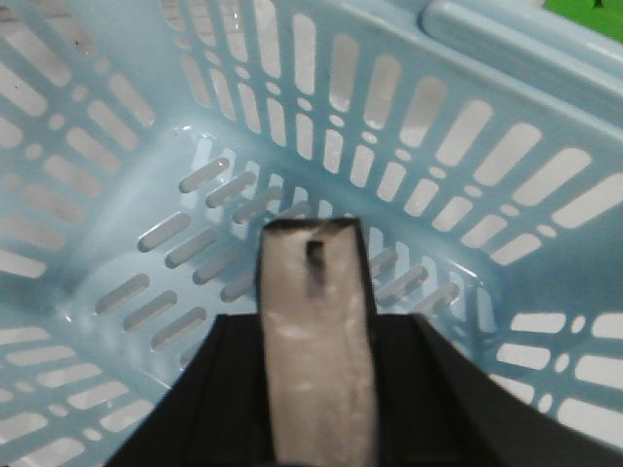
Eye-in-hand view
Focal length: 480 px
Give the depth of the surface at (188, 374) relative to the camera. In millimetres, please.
92 millimetres

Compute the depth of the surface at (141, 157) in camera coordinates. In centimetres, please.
32.6 centimetres

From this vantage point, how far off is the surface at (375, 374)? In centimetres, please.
9.2 centimetres

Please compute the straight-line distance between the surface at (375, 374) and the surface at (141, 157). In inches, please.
10.9 inches

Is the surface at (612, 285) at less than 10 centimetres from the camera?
no

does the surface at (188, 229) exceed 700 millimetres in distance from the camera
no

